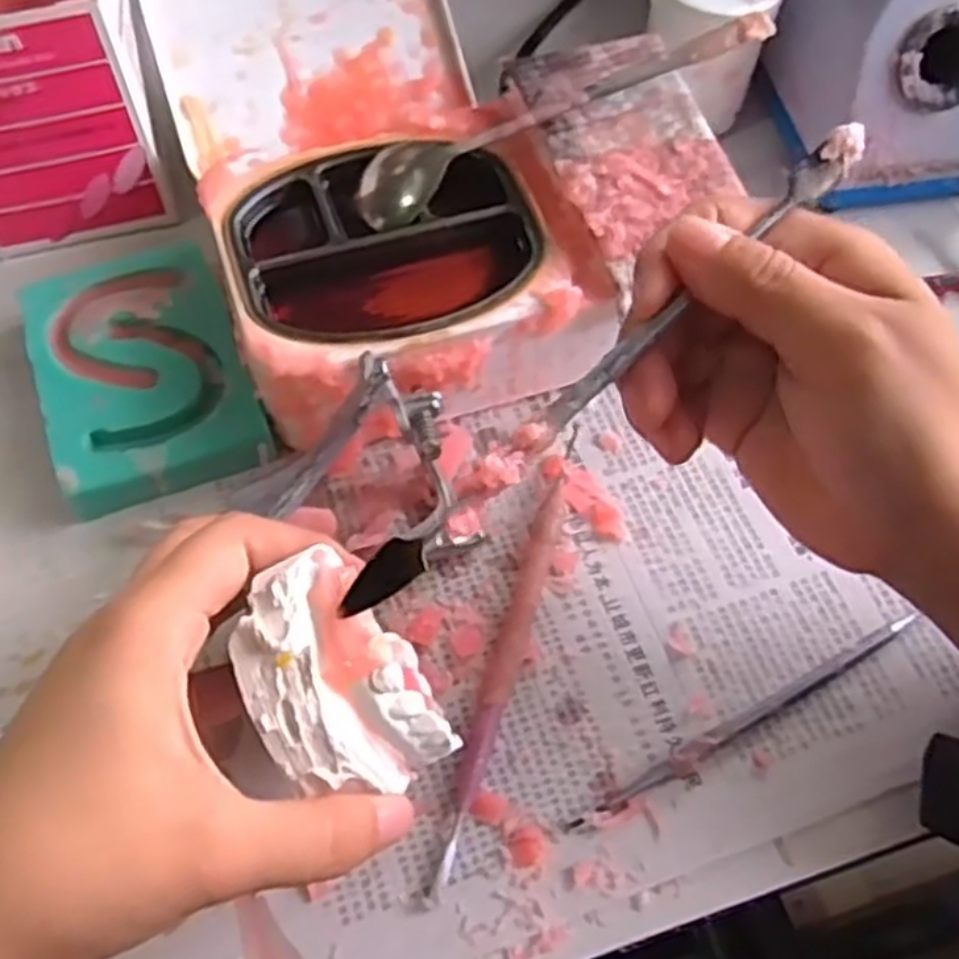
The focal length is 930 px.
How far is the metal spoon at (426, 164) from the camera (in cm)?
36.3
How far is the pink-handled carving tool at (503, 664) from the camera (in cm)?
31.7
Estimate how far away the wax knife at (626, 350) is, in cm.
24.6
